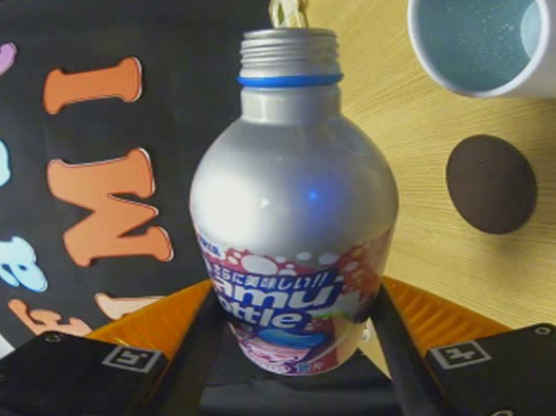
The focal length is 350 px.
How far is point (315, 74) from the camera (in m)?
0.087
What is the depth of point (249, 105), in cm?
9.4
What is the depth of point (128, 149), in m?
0.634
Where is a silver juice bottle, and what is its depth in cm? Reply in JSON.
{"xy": [293, 204], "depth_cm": 8.5}
